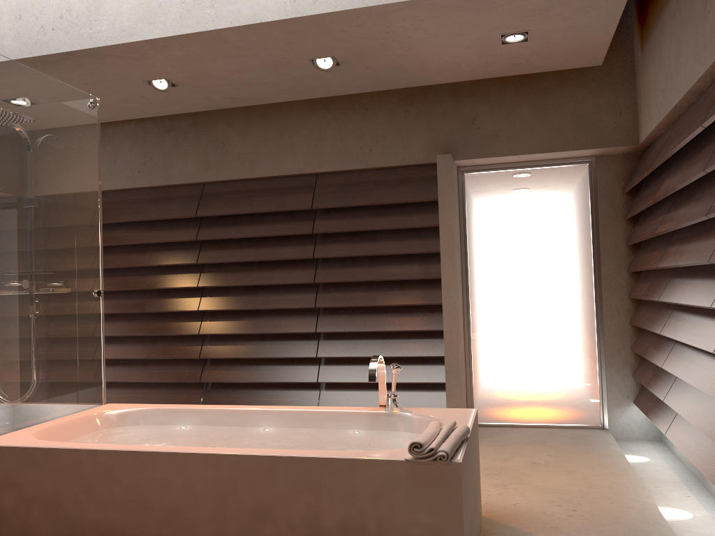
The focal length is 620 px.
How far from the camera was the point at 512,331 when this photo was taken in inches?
185

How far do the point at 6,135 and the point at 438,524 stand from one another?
8.15 ft

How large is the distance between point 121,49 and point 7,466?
2.31m

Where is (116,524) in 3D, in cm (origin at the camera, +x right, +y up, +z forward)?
(-92, -98, 236)

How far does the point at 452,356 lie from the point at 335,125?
1968 millimetres

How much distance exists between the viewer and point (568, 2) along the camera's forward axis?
314cm

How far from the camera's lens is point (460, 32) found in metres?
3.47

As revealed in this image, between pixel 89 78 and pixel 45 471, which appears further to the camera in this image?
pixel 89 78

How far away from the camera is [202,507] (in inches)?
89.6

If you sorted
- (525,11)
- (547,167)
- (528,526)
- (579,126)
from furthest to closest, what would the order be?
(547,167) > (579,126) > (525,11) > (528,526)

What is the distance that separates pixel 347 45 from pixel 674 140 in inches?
72.9

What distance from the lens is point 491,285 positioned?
4744 mm

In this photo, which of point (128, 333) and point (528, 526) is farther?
point (128, 333)

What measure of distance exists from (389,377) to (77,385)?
2.18m

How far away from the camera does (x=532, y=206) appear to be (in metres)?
4.68

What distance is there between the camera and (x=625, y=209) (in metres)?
4.49

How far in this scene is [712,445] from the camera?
2.84 meters

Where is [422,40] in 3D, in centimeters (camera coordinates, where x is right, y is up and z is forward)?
(37, 131, 357)

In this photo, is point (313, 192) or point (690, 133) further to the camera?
point (313, 192)

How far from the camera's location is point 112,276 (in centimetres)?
523

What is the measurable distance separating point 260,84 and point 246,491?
2.87 m

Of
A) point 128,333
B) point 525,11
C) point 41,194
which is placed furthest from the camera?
point 128,333

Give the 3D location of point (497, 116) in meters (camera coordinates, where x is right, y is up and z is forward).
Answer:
(1.01, 1.09, 4.48)
